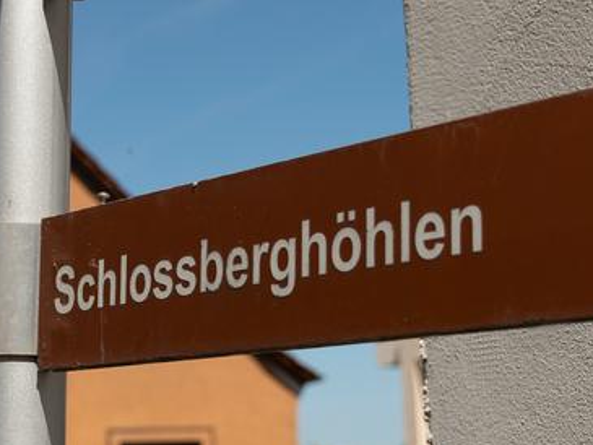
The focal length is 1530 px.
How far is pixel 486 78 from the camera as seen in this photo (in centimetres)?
410

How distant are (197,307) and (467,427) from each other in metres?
1.90

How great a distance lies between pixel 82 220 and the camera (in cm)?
246

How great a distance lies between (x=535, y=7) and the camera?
13.0ft

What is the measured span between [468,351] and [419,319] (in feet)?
7.08

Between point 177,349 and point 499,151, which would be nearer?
point 499,151

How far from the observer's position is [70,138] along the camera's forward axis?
2644mm

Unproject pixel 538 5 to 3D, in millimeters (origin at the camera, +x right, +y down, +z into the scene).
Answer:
(620, -557, 3967)

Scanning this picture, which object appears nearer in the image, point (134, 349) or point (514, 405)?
point (134, 349)

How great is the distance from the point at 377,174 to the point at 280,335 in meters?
0.27

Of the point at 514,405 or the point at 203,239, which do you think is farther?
the point at 514,405

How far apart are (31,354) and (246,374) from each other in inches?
818

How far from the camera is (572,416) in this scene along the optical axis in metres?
3.75

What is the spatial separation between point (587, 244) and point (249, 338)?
60 centimetres

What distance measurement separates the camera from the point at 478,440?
158 inches

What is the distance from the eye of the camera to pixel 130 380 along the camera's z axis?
2223 cm

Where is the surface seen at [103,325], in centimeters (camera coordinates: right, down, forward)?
(-31, 16, 240)

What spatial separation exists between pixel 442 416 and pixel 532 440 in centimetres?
34

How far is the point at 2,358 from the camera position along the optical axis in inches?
96.1

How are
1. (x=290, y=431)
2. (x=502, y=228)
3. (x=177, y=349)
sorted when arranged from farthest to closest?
(x=290, y=431) > (x=177, y=349) > (x=502, y=228)

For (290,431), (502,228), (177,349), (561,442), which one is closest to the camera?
(502,228)

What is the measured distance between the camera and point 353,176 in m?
2.08

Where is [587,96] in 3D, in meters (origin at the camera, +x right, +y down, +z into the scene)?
(0.34, -0.15, 1.80)
